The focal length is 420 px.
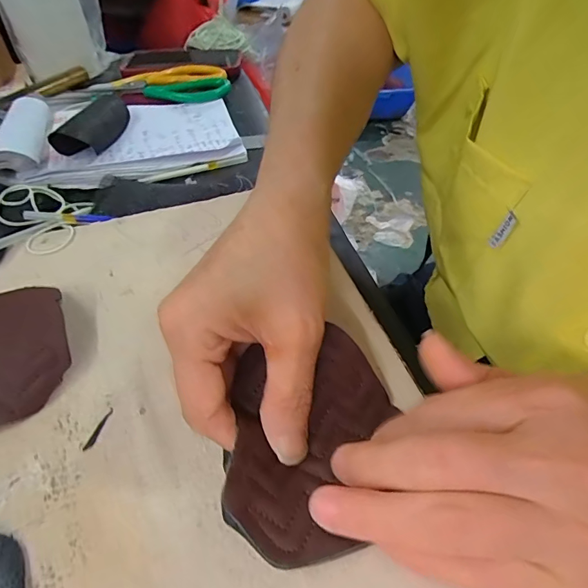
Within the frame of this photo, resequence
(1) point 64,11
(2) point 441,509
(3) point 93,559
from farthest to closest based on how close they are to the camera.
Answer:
(1) point 64,11 > (3) point 93,559 > (2) point 441,509

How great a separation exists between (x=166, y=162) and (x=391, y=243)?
118.5 centimetres

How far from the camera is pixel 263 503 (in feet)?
0.56

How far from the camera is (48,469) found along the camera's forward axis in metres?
0.19

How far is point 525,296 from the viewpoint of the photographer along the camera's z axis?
0.22 metres

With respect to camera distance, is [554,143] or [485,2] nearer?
[554,143]

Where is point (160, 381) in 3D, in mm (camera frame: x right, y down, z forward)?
(-70, 46, 221)

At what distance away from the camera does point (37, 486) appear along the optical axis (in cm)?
18.8

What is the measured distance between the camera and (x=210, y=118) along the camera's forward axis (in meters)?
0.49

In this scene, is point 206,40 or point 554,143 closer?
point 554,143

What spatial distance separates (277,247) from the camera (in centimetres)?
17.5

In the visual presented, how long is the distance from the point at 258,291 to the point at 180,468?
0.09 metres

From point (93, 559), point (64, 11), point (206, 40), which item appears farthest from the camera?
point (206, 40)

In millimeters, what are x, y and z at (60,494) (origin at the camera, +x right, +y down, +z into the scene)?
(-102, 88, 185)

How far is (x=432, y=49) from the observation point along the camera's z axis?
0.879 ft

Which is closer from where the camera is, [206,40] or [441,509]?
[441,509]

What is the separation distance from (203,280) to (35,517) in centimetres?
12.4

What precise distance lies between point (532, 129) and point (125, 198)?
1.000 feet

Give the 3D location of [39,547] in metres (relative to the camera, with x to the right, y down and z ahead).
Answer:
(-0.103, 0.102, 0.171)

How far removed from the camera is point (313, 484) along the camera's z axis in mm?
180

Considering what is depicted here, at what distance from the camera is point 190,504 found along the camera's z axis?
0.18 metres

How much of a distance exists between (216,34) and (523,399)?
0.72 m

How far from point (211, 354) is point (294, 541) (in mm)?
79
